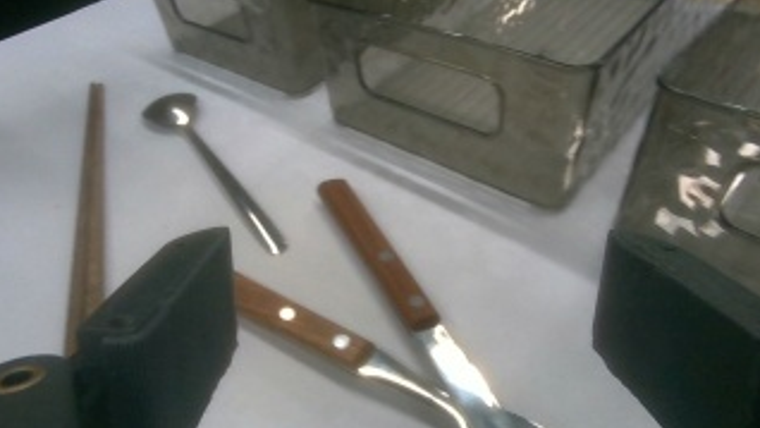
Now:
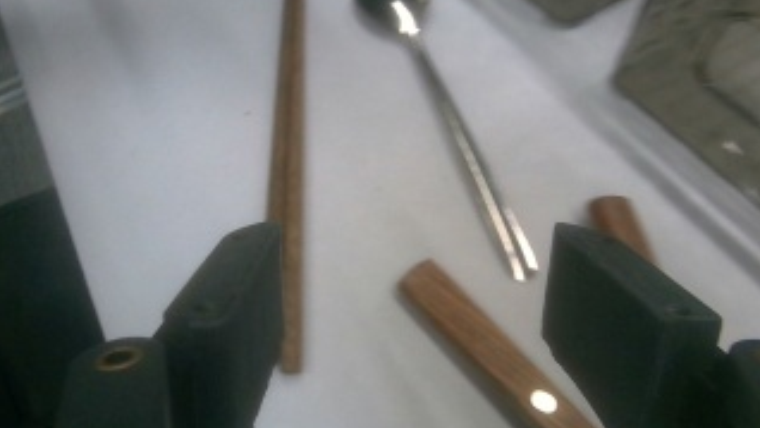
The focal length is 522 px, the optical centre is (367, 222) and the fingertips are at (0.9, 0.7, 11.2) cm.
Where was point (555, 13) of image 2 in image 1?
[290, 89]
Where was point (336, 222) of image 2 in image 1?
[131, 256]
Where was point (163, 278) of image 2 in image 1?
out of view
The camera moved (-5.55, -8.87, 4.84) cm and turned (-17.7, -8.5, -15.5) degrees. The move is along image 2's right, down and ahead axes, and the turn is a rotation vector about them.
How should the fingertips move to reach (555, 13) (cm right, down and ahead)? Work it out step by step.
Same point in image 1: (290, 89)
Lens distortion: small
Without the rotation = (290, 89) rotated by (17.7, 8.5, 15.5) degrees = (430, -109)
Shift in x = 430 - 555 = -125 px
Pixels from centre = 430 - 367 = 63 px
Depth = (focal length · move right - pixels from centre · move ahead) / shift = (522 · (-5.55) - 63 · 4.84) / (-125) = (-2897.1 - 304.92) / (-125) = -3202.02 / (-125) = 25.6 cm
Right of the camera ≈ 9.3 cm
Down from the camera ≈ -10.4 cm
From the fingertips = (right, down, depth) - fingertips = (9.3, -10.4, 25.6) - (0.9, 0.7, 11.2) = (8.4, -11.1, 14.4) cm
Between the fingers? no
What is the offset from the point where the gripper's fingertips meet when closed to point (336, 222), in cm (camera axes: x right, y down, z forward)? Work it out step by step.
Same point in image 1: (131, 256)
Lens distortion: small
Without the rotation = (131, 256) rotated by (17.7, 8.5, 15.5) degrees = (232, 42)
Shift in y = 42 - 222 = -180 px
Pixels from centre = 42 - 222 = -180 px
Depth = (focal length · move down - pixels from centre · move ahead) / shift = (522 · (-8.87) - (-180) · 4.84) / (-180) = (-4630.14 - (-871.2)) / (-180) = -3758.94 / (-180) = 20.9 cm
Right of the camera = (x - centre x) · depth / focal length = (336 - 367) · 20.9 / 522 = -1.2 cm
Down from the camera = (y - centre y) · depth / focal length = (222 - 222) · 20.9 / 522 = 0.0 cm
From the fingertips = (right, down, depth) - fingertips = (-1.2, 0.0, 20.9) - (0.9, 0.7, 11.2) = (-2.1, -0.7, 9.7) cm
Between the fingers? no
